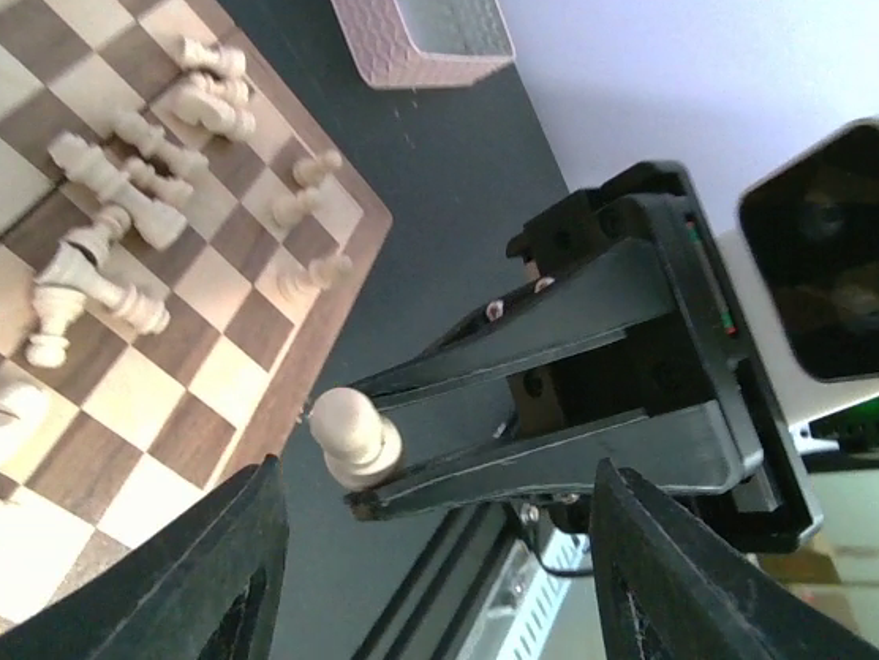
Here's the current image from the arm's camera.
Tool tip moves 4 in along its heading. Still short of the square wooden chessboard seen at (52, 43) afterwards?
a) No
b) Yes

b)

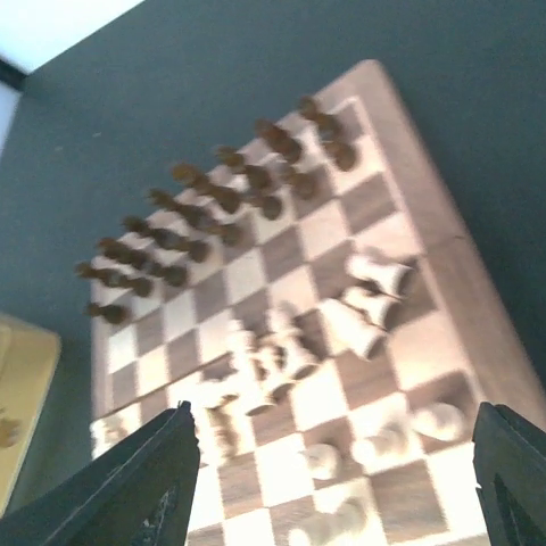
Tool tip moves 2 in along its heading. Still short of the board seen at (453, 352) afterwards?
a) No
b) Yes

b)

